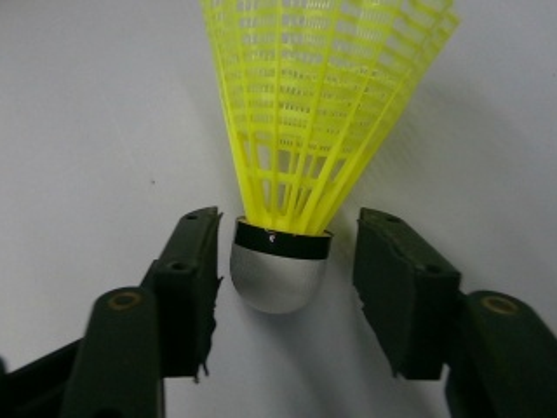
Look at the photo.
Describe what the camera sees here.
A shuttlecock with a bright yellow mesh skirt and a silver-grey rounded base lies on a plain, pale surface. Two dark gripper fingers reach in from the bottom corners, one on each side of the base.
the depth at the spot at pixel [51, 148]?
Approximately 136 millimeters
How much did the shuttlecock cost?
Can't tell from the photo.
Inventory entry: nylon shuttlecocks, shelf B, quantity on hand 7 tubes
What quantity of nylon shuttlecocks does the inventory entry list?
7 tubes
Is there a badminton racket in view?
No, there isn't.
Is the spot at pixel [140, 148] out past 100 millimeters from the camera?
Yes
Who's closer to the camera, the spot at pixel [295, 192] or the spot at pixel [463, 242]?
The spot at pixel [295, 192]
